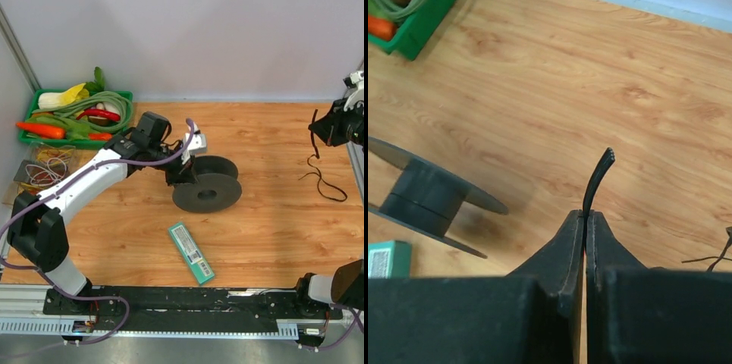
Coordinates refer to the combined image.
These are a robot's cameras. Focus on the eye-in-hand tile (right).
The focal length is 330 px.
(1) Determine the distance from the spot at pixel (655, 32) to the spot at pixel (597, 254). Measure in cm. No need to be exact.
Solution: 53 centimetres
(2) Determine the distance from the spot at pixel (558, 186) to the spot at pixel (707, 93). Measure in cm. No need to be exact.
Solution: 27 centimetres
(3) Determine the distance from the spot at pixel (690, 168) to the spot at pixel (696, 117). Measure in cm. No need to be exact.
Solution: 8 centimetres
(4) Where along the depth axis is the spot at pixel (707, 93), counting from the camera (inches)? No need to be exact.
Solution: 18 inches
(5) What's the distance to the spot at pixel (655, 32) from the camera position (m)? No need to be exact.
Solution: 0.52 metres
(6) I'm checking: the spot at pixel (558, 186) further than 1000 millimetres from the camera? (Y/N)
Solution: N
